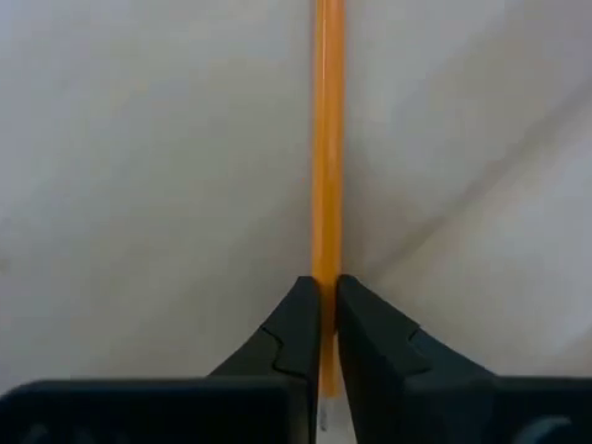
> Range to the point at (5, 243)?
10.8 centimetres
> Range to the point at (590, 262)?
11.4 centimetres
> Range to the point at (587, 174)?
11.1 centimetres
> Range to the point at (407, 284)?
11.3 centimetres
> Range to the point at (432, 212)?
11.1 centimetres
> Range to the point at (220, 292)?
11.2 centimetres
